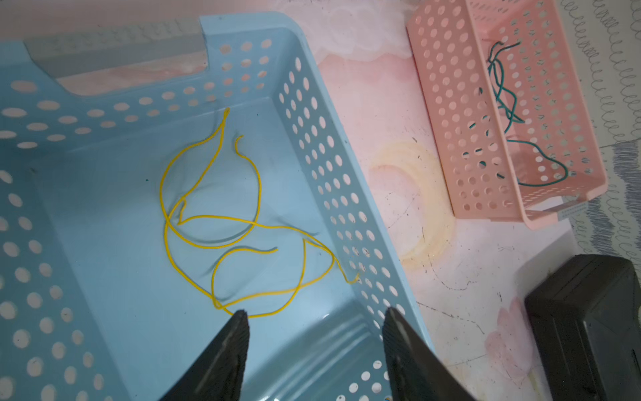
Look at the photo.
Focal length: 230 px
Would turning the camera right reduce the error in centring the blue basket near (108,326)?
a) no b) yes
a)
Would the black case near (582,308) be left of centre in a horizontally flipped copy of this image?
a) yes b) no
a)
